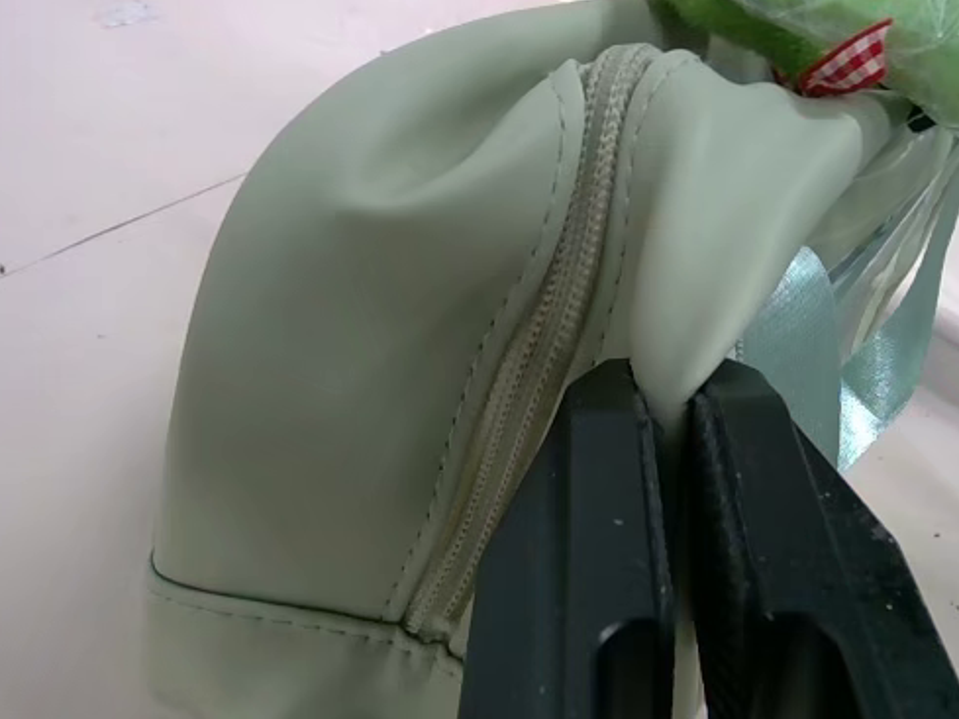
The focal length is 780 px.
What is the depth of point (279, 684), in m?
0.114
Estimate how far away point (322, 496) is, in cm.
10.6
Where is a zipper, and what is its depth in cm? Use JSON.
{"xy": [532, 377], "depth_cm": 10.1}
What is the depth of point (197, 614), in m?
0.114
